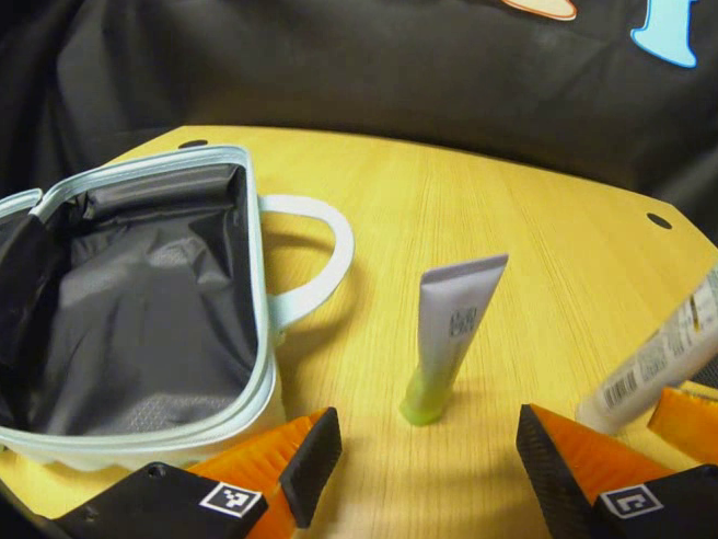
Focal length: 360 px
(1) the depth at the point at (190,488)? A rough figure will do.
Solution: 7 centimeters.
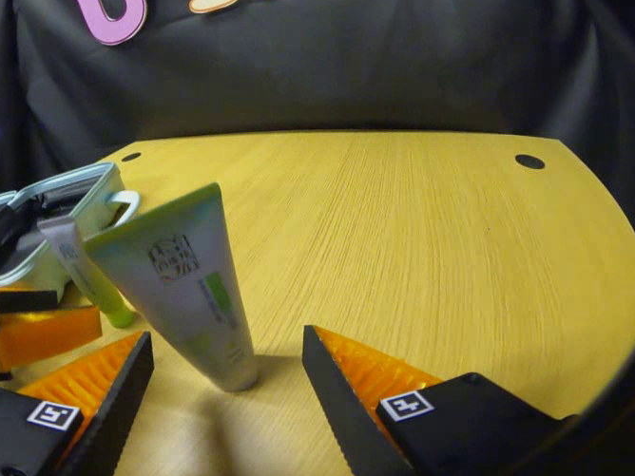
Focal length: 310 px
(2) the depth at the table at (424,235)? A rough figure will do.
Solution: 32 centimeters.
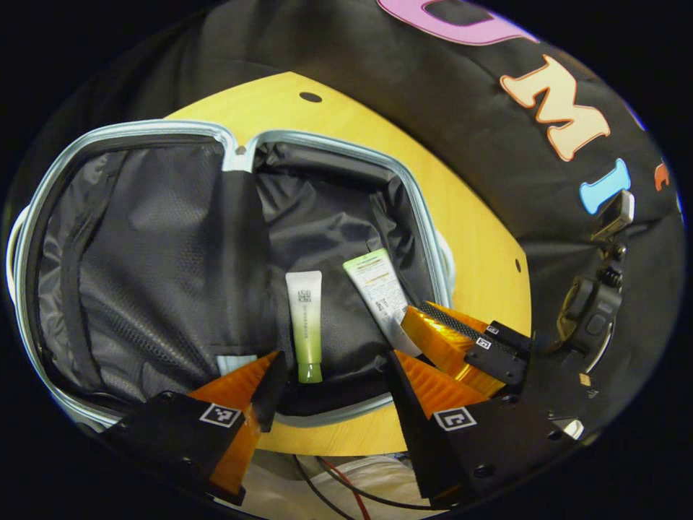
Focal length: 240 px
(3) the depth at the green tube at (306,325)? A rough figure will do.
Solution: 22 centimeters.
